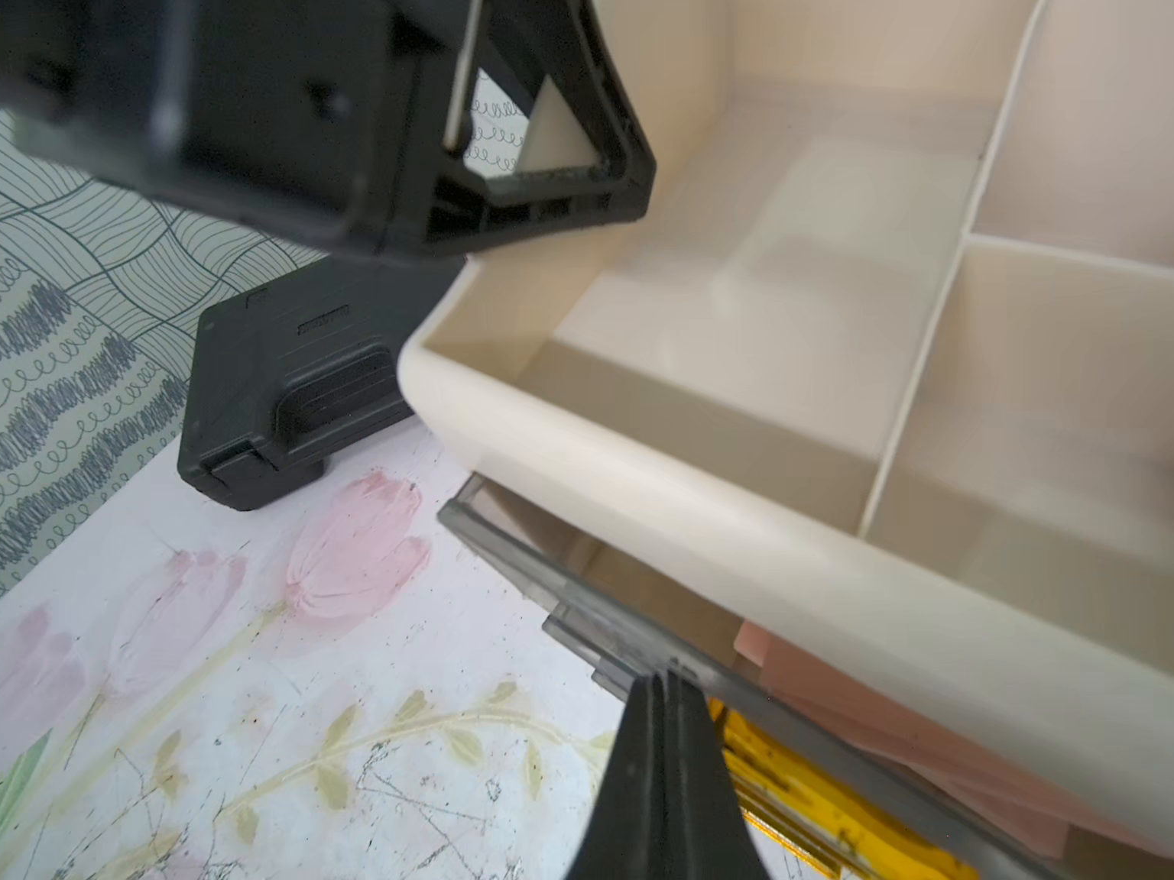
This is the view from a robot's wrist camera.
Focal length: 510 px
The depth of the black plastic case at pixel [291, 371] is 15.5 inches.
